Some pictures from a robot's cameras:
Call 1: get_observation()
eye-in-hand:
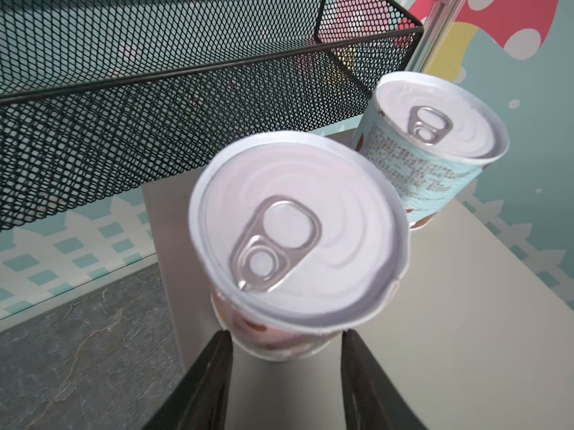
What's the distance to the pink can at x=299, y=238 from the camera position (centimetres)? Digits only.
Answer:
7.7
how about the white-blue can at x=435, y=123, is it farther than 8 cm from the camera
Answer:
Yes
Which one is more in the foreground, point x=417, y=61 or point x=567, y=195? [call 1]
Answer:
point x=567, y=195
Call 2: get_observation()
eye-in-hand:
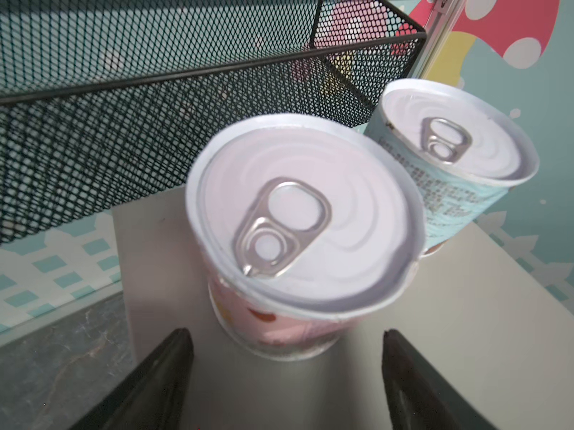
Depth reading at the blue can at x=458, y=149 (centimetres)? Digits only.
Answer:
10.6
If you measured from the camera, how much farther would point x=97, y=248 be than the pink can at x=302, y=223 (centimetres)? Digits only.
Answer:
32.6
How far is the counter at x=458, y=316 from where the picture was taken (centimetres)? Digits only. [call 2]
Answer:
12.7
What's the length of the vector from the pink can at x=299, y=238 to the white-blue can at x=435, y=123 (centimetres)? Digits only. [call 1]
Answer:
10.7
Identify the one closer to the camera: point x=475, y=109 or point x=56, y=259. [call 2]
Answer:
point x=475, y=109
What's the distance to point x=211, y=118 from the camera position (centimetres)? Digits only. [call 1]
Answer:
16.3
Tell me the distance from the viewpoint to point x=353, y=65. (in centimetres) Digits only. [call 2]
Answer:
17.7
